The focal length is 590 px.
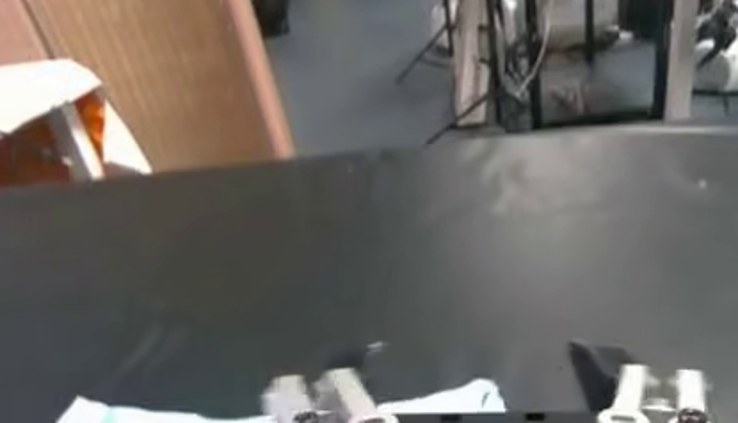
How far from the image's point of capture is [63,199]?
581 mm

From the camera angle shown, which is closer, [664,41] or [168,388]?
[168,388]

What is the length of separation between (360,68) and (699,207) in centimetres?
348.3

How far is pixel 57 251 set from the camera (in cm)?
49.5

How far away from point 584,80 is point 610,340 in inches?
112.79

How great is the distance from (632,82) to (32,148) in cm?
252.0

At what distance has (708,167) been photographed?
0.411 m

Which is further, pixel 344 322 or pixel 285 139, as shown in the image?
pixel 285 139

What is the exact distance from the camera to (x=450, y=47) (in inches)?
132.34

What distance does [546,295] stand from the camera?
0.329 m

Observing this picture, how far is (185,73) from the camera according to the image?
190.3 cm

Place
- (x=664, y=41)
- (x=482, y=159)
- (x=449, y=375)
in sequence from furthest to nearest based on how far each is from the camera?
(x=664, y=41), (x=482, y=159), (x=449, y=375)

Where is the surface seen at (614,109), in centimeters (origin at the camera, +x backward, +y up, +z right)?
(-251.5, 46.2, 110.6)

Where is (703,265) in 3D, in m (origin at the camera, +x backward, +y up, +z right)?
(-0.321, -0.032, 0.197)

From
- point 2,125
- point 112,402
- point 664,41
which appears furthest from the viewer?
point 664,41

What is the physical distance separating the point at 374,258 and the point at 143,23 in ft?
5.433

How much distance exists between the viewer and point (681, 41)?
1.418 meters

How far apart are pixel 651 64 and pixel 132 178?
117.10 inches

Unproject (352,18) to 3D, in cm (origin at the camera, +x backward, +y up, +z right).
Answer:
(-493.5, 159.7, -11.4)

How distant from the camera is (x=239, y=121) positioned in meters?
2.027

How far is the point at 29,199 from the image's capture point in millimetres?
595

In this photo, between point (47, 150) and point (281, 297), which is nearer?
point (281, 297)

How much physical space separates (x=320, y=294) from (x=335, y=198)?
0.403 feet
